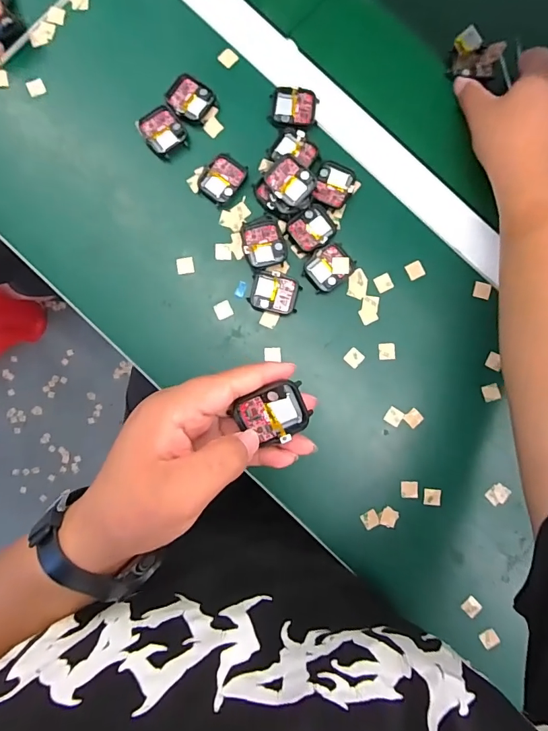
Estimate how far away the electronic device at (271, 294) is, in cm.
41.1
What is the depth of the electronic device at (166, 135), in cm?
41.7
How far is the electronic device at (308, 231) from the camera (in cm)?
40.9
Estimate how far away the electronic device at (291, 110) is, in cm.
41.4
